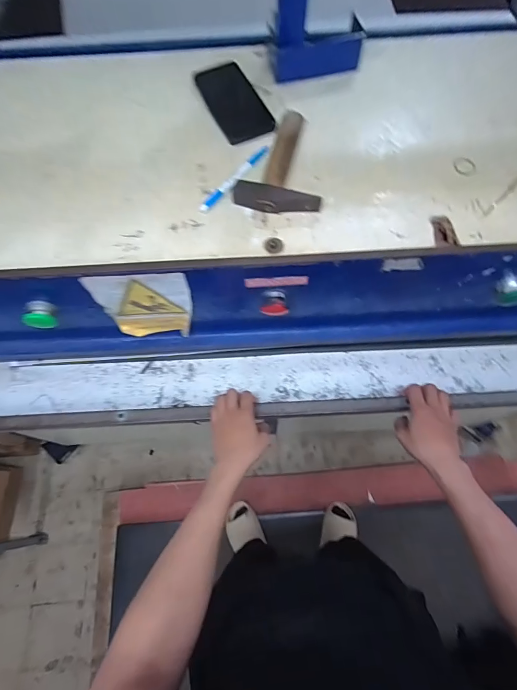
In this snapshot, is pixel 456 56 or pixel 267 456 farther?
pixel 267 456

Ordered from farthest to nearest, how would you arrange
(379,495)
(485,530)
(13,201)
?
(379,495)
(13,201)
(485,530)

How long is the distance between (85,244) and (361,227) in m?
0.350

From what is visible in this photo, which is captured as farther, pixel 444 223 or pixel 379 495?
pixel 379 495

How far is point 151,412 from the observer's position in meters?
0.655

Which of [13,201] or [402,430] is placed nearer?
[13,201]

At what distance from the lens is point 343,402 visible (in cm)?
62.2

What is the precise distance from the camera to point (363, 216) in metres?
0.465

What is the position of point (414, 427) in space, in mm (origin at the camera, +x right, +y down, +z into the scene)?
(242, 128, 566)

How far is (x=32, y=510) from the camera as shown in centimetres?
149.4

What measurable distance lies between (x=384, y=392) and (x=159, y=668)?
1.664 feet

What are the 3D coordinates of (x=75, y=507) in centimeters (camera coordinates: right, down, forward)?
(-75.4, 67.0, 150.2)

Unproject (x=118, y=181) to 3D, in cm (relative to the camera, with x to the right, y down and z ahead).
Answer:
(-19.6, -23.0, 51.3)

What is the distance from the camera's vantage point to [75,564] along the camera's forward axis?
4.699 feet

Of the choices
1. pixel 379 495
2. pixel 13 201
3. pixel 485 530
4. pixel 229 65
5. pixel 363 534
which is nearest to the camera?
pixel 485 530

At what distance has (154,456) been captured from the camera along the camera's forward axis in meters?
1.618

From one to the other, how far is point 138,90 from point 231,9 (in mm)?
1182

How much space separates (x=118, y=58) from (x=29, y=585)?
5.690 feet

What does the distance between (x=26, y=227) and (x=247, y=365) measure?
403mm

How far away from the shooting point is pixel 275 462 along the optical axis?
1572 millimetres

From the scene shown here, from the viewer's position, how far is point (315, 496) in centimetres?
137.5

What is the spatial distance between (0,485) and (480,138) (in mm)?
1695

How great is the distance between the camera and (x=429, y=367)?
680 millimetres
